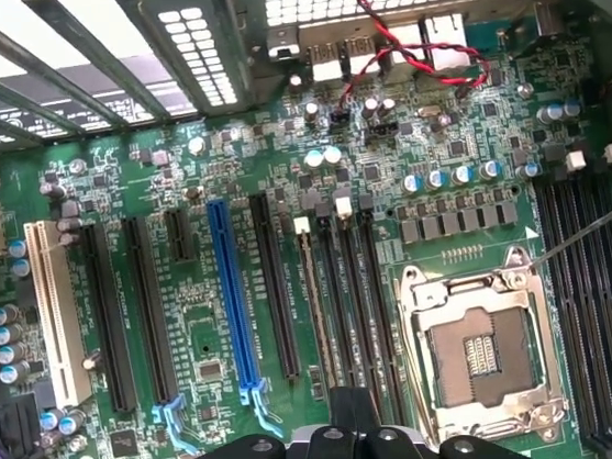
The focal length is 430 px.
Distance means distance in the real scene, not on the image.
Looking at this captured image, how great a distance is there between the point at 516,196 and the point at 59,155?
0.764ft

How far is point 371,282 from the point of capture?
215mm

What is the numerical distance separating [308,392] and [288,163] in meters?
0.116

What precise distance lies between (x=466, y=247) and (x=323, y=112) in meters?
0.101

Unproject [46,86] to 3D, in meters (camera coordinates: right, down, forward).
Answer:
(-0.096, -0.053, 0.162)

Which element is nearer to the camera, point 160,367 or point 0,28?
point 0,28

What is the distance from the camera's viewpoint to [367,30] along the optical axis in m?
0.198

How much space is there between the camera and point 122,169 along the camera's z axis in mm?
218

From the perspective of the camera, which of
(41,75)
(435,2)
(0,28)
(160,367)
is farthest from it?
(160,367)

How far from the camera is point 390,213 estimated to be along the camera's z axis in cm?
22.0

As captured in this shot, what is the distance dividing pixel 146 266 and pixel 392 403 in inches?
5.52

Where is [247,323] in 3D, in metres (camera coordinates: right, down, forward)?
(-0.028, 0.046, 0.211)

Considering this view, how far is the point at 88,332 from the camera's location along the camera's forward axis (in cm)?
21.4

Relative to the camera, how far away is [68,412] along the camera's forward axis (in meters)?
0.211

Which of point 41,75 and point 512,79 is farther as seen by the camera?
point 512,79

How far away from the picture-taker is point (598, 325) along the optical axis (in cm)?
21.9

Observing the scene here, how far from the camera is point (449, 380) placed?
0.216 meters

